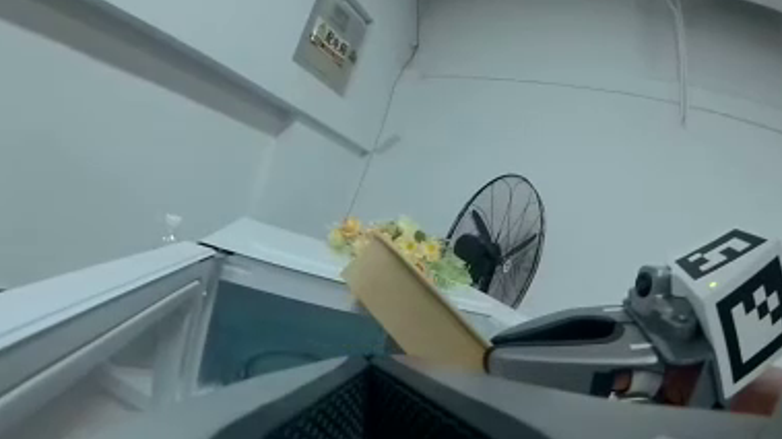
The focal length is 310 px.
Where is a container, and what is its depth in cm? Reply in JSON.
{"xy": [413, 301], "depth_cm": 21.0}
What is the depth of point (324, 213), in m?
1.87
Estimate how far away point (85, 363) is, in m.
0.11
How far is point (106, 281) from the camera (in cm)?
14.0
